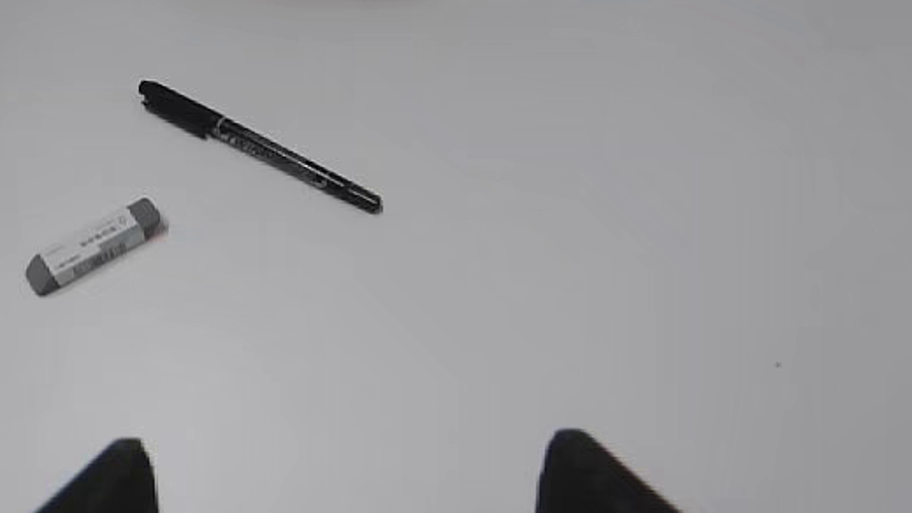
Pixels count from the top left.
(1) On the horizontal interval spanning the centers of the pen at (259, 148) and the eraser at (95, 248), which end, left or right, is the eraser at (95, 248) at?
Solution: left
(2) If you cut out the eraser at (95, 248) and the pen at (259, 148) and pasted them in a row keeping their left-to-right order, which would be leftmost, the pen at (259, 148) or the eraser at (95, 248)?
Solution: the eraser
